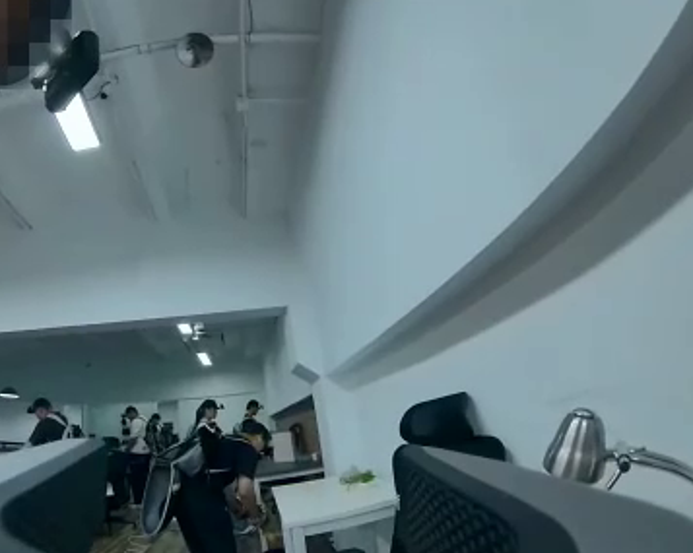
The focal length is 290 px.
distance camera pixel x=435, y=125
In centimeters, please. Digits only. 90.7
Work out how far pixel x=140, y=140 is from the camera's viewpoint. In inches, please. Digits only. 70.1
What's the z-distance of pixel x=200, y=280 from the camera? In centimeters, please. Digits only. 229.9
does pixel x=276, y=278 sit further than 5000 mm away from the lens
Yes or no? no
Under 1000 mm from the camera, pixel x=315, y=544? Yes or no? no
